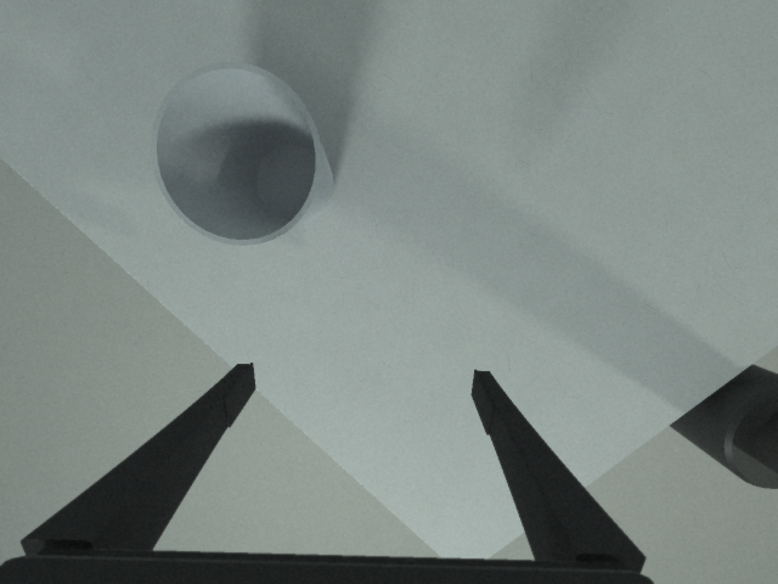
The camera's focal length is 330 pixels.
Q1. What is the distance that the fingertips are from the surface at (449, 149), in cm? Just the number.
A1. 18.0

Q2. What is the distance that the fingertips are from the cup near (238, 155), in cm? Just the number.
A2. 17.3

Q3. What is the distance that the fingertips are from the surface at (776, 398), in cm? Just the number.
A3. 32.0

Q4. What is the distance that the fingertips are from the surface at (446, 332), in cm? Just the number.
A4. 12.2

